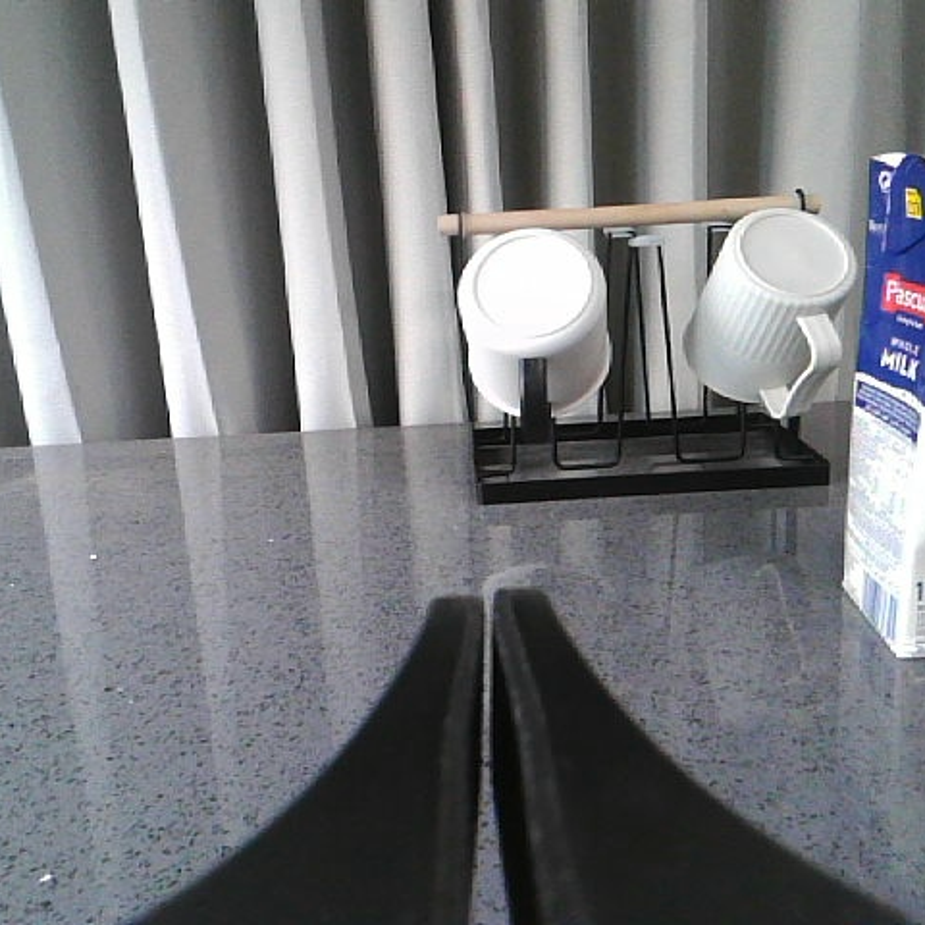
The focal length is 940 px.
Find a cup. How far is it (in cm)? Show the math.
Position in the image: (764, 345)
Opposite edges: (738, 400), (818, 218)
Apparent size = √((818 - 738)² + (400 - 218)²) = 199 px
True size ≈ 11.8 cm
Depth = focal length · true size / apparent size = 940 · 11.8 / 199 = 55.7 cm
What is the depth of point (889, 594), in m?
0.401
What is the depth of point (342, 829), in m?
0.067
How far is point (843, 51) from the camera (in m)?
0.703
